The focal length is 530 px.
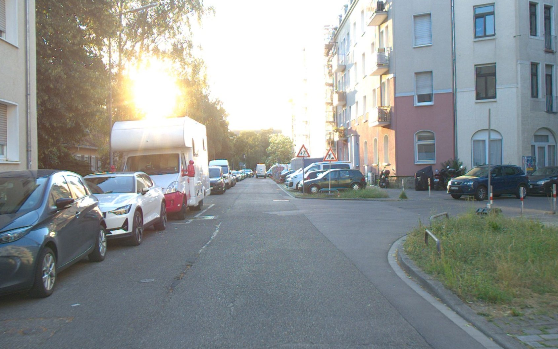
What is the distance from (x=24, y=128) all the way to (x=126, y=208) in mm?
6560

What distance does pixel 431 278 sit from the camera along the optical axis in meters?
7.17

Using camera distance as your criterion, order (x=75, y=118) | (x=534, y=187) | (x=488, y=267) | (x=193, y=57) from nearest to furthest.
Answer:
(x=488, y=267) < (x=75, y=118) < (x=534, y=187) < (x=193, y=57)

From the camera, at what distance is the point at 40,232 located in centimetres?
667

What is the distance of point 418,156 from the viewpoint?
34354mm

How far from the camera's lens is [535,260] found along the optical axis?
7.51 metres

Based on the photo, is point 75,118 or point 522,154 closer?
point 75,118

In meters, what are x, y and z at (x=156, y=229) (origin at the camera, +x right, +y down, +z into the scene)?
(-3.11, 1.32, 13.56)

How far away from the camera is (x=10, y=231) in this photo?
6.28m

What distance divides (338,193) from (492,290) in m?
21.3

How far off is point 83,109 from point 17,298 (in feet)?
54.7

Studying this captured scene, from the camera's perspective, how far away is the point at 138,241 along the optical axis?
1091cm

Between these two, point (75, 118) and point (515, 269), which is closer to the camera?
point (515, 269)

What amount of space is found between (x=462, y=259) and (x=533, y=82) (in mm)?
28168

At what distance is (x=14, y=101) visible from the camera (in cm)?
1466

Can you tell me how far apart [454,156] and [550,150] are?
6008 millimetres

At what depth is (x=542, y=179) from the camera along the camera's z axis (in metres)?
26.8

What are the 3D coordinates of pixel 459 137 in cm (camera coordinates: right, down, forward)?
(1097, -215, 3247)

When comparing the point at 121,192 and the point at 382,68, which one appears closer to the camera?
the point at 121,192

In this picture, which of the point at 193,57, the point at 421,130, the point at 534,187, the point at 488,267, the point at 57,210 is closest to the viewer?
the point at 57,210

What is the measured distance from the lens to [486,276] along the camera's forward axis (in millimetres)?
6976

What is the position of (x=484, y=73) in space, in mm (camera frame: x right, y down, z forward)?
(13776, -6444, 35793)

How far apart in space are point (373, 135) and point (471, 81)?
1060 cm
